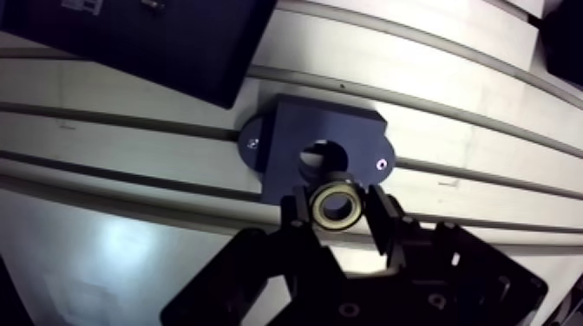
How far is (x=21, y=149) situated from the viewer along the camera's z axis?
242 mm

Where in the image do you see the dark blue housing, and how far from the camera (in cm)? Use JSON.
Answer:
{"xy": [295, 139], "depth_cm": 21.8}

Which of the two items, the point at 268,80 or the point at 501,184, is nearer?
the point at 268,80

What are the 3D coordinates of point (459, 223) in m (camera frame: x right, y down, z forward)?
(0.176, 0.055, 0.287)

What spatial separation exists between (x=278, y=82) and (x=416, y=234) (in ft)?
0.476

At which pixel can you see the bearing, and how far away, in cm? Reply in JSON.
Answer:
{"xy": [337, 203], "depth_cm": 18.1}

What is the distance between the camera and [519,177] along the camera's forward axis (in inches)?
10.39

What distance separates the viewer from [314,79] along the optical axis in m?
0.231

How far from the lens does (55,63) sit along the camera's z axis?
0.692 ft

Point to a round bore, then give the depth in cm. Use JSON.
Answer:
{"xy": [323, 156], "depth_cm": 24.7}

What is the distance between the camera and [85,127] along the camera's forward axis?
237 millimetres

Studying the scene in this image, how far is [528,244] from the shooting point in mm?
307

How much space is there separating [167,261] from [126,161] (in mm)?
98

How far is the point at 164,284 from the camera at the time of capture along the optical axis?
0.971 feet

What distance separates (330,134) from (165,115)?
12.0 cm

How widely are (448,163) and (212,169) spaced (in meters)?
0.196

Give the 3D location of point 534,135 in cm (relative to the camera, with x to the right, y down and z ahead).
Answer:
(24.7, -3.0, 25.0)

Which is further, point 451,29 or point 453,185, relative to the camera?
point 453,185

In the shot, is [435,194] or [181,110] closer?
[181,110]

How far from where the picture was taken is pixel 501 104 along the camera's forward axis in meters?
0.232
